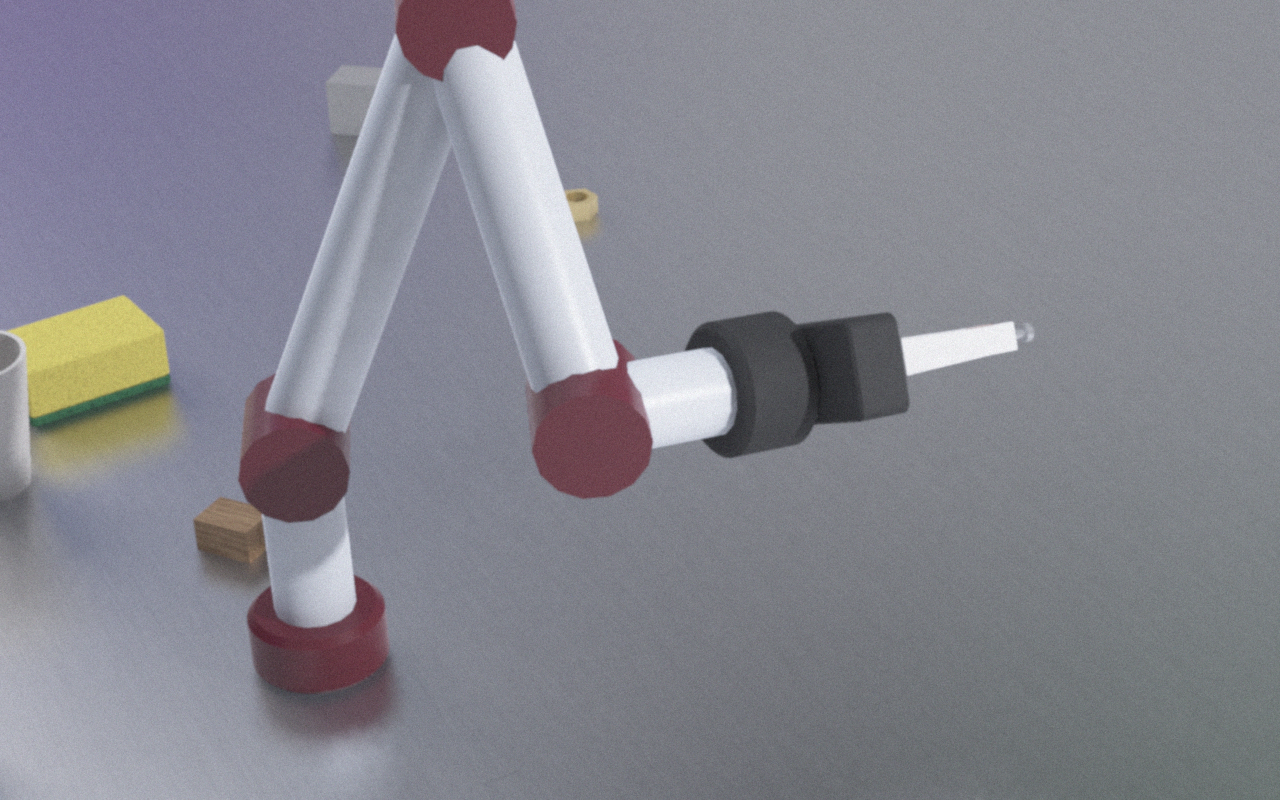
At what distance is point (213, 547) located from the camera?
4.943ft

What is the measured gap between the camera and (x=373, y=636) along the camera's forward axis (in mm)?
1385

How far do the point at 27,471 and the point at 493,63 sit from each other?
512 mm

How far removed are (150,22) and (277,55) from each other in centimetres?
14.9

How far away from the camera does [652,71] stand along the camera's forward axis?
6.928 feet

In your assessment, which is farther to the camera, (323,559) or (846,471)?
(846,471)

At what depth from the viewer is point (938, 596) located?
1.441 metres

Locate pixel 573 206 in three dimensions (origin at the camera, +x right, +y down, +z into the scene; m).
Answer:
(-0.048, -0.139, 1.868)

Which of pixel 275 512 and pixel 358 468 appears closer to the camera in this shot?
pixel 275 512

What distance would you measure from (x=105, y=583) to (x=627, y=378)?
0.413m

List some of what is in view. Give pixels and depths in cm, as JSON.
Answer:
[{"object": "sponge", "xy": [91, 359], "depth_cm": 164.8}]

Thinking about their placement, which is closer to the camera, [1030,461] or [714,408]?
[714,408]

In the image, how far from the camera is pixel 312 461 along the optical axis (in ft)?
4.324

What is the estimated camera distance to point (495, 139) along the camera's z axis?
47.89 inches

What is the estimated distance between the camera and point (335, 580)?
4.495 feet

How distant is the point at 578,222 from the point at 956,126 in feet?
1.053

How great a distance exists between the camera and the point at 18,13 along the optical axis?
2284 millimetres

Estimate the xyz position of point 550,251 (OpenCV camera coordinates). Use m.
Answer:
(-0.042, -0.069, 1.218)
